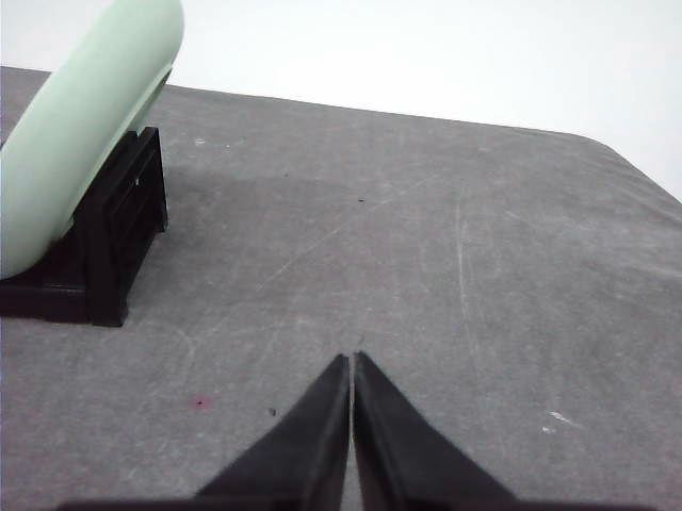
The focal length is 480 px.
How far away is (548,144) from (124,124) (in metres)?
0.597

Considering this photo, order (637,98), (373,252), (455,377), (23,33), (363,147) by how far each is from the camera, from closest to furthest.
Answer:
(455,377) < (373,252) < (363,147) < (23,33) < (637,98)

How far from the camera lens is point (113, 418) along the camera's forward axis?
23.0 cm

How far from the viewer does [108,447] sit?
0.218 meters

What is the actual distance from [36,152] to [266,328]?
15.2cm

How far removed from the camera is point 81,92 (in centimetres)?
19.8

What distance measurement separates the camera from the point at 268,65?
0.660 meters

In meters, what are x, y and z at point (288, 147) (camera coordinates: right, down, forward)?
(-0.069, -0.119, 0.538)

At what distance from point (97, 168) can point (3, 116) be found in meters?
0.386

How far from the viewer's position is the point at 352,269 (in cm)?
35.9

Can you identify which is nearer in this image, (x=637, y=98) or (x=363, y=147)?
(x=363, y=147)

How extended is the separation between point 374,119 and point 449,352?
0.442 meters

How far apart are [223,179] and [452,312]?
0.820 feet

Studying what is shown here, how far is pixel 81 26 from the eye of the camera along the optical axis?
2.044 ft

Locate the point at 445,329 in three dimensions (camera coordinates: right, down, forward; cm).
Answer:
(6.3, 5.0, 31.6)

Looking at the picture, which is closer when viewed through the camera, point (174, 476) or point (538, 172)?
point (174, 476)

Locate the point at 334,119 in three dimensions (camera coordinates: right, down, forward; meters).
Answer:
(-0.022, -0.178, 0.639)

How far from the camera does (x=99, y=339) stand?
10.68 inches

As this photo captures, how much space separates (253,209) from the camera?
1.359 ft

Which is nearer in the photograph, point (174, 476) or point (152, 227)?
point (174, 476)

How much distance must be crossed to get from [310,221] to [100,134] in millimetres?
210

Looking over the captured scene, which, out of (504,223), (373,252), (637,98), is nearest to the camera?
(373,252)

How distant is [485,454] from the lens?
0.241m
